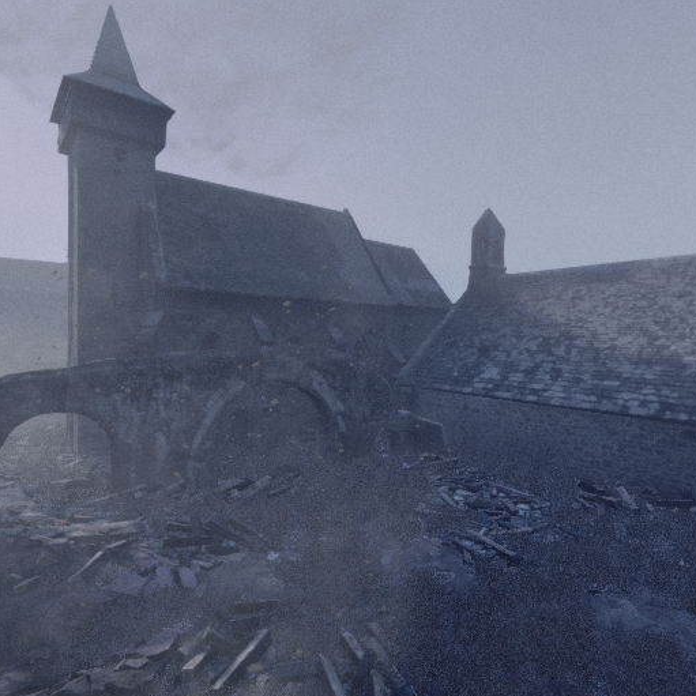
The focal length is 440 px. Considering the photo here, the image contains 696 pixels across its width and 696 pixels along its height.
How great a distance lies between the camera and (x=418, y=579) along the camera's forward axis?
901cm

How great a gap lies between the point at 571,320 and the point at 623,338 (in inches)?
103

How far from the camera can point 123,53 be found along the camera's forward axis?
19.4 metres

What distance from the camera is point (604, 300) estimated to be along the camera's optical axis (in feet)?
66.9

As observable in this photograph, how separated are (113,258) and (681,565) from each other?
2121cm

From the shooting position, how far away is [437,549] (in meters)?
10.7

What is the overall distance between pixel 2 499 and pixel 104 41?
19.4m

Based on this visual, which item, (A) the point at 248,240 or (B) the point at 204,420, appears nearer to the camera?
(B) the point at 204,420

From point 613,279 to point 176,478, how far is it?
20804 millimetres

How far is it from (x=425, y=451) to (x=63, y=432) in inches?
700

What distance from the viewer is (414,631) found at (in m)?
7.43

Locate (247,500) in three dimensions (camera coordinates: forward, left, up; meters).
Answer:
(13.00, 3.07, -4.58)

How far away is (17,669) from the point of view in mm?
5951

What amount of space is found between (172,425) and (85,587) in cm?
621

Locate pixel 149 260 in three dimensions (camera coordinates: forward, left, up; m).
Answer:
(17.74, 8.35, 3.66)

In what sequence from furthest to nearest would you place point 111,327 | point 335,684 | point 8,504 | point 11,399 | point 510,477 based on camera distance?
point 111,327
point 510,477
point 8,504
point 11,399
point 335,684

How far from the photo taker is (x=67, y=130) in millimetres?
17655

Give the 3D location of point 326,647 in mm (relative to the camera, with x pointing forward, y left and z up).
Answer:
(6857, 360, -4696)

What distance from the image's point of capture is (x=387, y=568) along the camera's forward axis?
363 inches

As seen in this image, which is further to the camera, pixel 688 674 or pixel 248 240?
pixel 248 240

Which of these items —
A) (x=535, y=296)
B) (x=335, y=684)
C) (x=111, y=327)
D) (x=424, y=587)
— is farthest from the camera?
(x=535, y=296)

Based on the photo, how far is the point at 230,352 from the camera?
48.9ft

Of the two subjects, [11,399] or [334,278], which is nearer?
[11,399]
